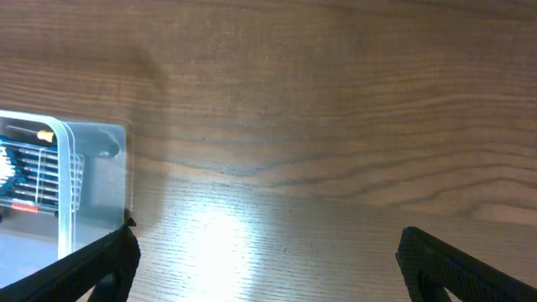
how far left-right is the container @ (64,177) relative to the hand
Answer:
Approximately 16.9 cm left.
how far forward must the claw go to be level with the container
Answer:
12.2 cm or so.
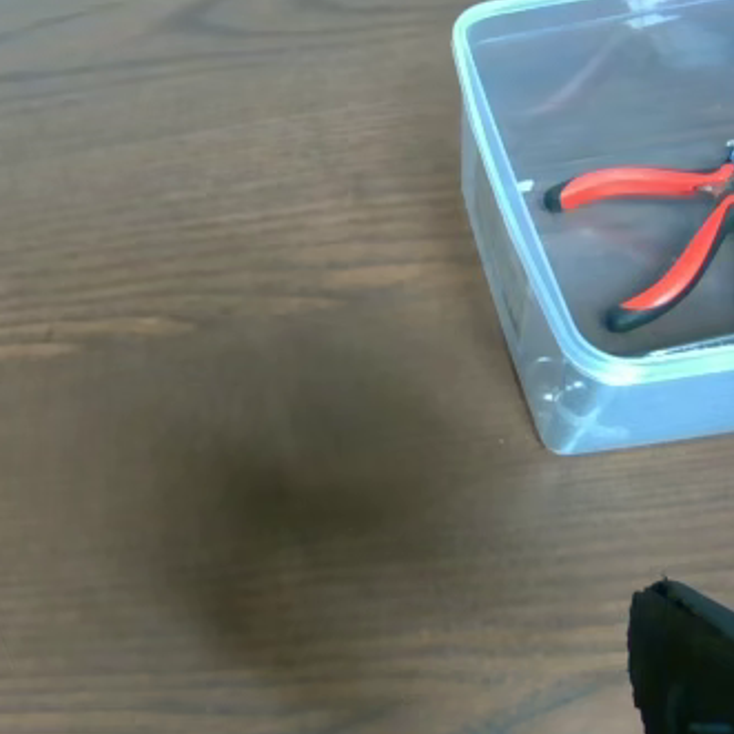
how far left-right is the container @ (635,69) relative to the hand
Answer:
Approximately 16.6 cm right.
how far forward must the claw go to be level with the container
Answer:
29.3 cm or so.
